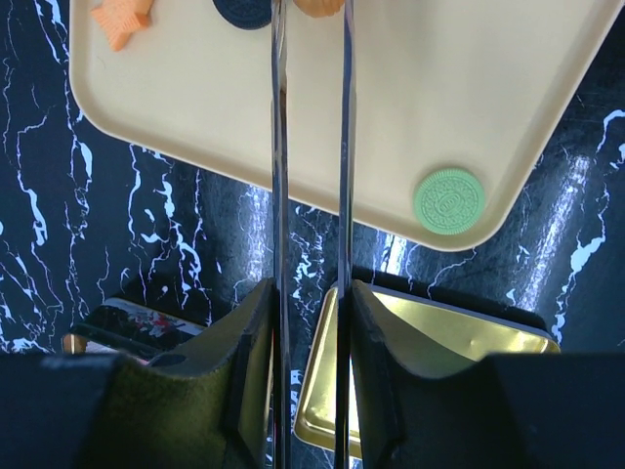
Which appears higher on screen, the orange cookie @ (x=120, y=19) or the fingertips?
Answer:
In the photo, the orange cookie @ (x=120, y=19) appears higher than the fingertips.
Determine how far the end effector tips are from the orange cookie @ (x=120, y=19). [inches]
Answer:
Something like 8.5 inches.
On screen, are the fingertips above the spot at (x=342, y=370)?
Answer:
Yes.
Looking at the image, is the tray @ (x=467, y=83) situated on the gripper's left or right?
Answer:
Should be right.
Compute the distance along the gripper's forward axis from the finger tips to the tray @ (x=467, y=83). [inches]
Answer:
About 5.3 inches.
